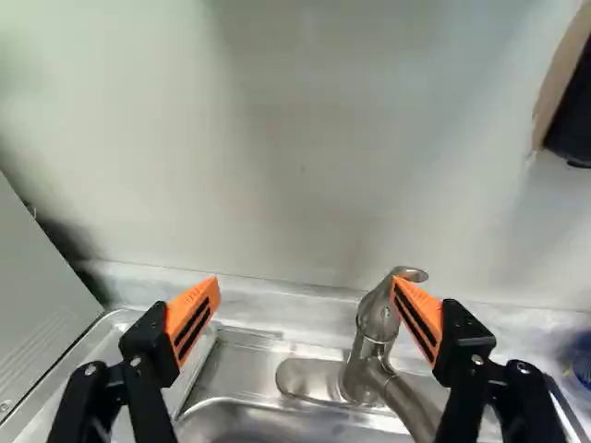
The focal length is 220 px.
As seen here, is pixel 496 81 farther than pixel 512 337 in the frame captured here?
No

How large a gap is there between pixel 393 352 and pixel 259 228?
312 millimetres

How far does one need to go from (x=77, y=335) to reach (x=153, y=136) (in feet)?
1.236

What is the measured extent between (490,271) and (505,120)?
210mm

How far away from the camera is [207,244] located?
37.1 centimetres

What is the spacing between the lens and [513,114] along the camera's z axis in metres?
0.210

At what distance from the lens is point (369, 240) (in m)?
0.320

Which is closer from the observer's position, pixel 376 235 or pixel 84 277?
pixel 376 235

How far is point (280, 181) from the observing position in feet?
0.947

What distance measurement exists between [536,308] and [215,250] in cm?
52.7

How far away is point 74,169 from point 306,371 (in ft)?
1.569

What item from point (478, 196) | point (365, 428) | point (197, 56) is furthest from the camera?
point (365, 428)

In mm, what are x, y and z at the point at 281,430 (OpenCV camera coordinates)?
(-34, 287, 314)

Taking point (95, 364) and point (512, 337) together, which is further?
point (512, 337)

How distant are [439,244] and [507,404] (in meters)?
0.234

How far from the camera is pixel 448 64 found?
19.8 cm

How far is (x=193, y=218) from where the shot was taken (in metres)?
0.345

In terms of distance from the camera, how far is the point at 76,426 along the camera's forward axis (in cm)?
7.7

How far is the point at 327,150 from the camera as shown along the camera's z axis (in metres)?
0.259

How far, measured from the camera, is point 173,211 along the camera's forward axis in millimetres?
344

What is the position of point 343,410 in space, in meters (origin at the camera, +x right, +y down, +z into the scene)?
(0.055, 0.258, 0.316)

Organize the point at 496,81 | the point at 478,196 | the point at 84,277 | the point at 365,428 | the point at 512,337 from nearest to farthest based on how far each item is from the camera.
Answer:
the point at 496,81
the point at 478,196
the point at 365,428
the point at 512,337
the point at 84,277

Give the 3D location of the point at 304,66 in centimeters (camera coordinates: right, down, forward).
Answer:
(-0.1, -16.4, 21.7)
